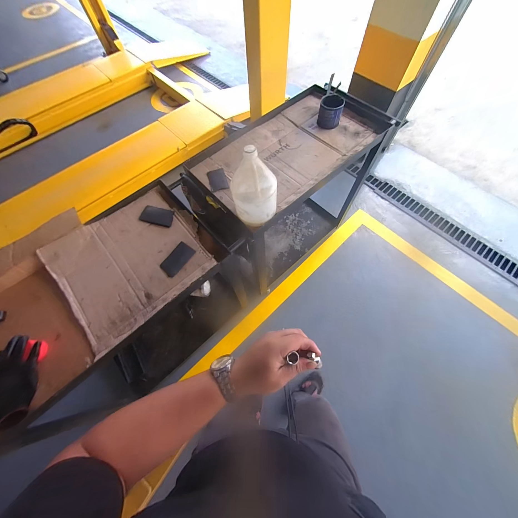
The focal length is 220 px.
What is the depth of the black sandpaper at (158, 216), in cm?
82.8
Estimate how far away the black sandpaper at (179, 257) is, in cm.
75.1
